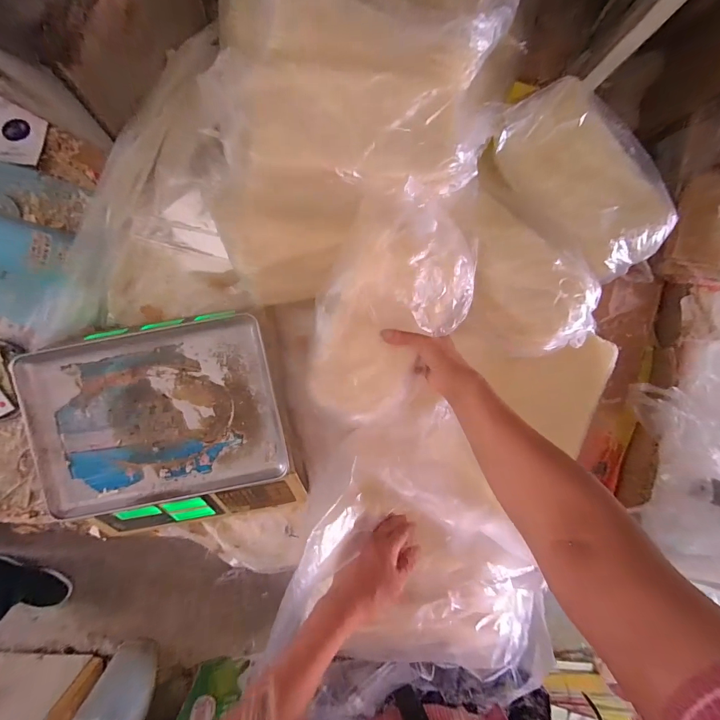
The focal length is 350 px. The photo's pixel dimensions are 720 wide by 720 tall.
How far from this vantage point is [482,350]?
0.549 metres

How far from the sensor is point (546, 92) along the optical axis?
48.7 centimetres

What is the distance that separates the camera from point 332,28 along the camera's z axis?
0.433 metres

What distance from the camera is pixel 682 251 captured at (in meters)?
0.580

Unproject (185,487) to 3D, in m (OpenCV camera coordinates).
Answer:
(-0.244, 0.178, 0.487)

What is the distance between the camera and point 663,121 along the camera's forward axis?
56.6 centimetres

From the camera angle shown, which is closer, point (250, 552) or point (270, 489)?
point (270, 489)

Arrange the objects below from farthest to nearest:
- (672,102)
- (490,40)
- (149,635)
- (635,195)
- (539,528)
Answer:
(149,635), (672,102), (635,195), (490,40), (539,528)

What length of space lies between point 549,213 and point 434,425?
13.67 inches

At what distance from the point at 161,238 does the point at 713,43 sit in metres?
0.846

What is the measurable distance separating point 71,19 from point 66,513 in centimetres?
60.7

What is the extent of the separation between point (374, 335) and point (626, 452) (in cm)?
51.0

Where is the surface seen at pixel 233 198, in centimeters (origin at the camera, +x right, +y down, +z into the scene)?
(-15.4, -19.6, 42.3)

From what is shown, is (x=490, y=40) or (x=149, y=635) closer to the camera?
(x=490, y=40)

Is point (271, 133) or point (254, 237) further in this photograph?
point (254, 237)

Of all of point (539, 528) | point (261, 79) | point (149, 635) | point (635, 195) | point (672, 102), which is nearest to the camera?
point (539, 528)

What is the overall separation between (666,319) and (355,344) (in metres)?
0.556

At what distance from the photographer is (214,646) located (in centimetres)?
110.1

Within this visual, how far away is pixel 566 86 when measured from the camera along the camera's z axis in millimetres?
481

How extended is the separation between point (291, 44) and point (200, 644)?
4.984 feet

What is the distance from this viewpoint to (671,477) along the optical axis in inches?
20.42

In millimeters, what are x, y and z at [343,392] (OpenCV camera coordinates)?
(-23, 44, 474)

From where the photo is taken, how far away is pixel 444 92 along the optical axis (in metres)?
0.414
